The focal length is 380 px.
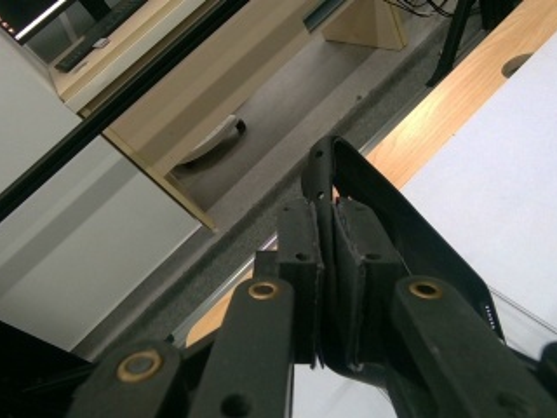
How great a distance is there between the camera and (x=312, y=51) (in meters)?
2.094

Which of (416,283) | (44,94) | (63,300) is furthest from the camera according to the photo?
(63,300)

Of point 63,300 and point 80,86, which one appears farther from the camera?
point 63,300

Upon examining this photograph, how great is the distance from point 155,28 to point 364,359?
124.1cm

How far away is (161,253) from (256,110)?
0.936m

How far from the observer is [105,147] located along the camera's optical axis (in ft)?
3.959

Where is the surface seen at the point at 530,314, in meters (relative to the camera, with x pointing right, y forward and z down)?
(0.196, 0.289, 0.082)

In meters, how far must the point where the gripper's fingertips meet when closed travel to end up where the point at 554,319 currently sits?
0.268

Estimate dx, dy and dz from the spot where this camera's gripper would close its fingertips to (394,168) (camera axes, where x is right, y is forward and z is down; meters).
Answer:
(0.135, 0.362, -0.059)

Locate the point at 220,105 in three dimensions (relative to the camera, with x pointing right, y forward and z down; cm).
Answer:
(-21.3, 138.6, -38.0)

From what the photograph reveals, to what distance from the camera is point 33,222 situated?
118.9 cm

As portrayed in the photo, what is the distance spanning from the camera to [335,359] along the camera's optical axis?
0.086 m

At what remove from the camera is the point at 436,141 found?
46.7 centimetres

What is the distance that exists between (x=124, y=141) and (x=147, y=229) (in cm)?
33.1

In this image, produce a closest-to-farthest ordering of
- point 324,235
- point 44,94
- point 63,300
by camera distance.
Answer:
point 324,235 → point 44,94 → point 63,300

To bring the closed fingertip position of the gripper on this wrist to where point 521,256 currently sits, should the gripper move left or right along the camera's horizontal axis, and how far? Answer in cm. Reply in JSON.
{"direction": "right", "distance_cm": 19.6}

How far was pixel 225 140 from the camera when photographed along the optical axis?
1.974 m

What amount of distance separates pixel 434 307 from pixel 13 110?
1.266 metres

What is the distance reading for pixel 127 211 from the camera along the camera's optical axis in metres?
1.332

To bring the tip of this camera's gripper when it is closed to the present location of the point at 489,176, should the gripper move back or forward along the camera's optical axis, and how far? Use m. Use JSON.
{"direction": "forward", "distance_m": 0.264}

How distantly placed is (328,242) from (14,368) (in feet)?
4.329

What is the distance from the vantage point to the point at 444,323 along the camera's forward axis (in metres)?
0.060

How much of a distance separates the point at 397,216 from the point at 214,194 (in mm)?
1615

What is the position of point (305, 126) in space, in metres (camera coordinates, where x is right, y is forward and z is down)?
(0.122, 1.706, -0.374)

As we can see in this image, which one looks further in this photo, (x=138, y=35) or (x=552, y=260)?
(x=138, y=35)

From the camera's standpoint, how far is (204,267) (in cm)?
147.6

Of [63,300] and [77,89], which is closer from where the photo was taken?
[77,89]
